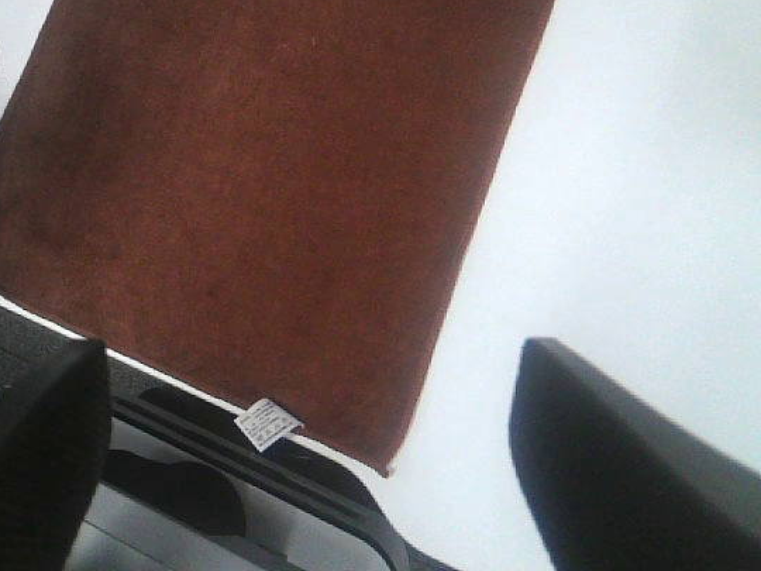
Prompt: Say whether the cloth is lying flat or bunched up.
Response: The cloth is lying flat, spread out on the surface.

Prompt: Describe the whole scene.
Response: A rust-brown cloth lies on a white surface, with a small white printed label at its lower edge. Below the edge of the surface there are dark and grey parts, including a black bar. Two blurry dark shapes, likely the gripper's fingers, show at the lower left and lower right.

Prompt: I want to know the distance between the gripper fingertips and the small white tag @ (267, 422). Measure in inches. Leave out the unit.
Response: 12.5

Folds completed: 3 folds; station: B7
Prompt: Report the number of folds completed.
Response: 3 folds

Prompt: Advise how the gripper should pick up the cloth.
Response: Pinch the cloth gently at a corner and lift it slowly so that it doesn't bunch up or slip.

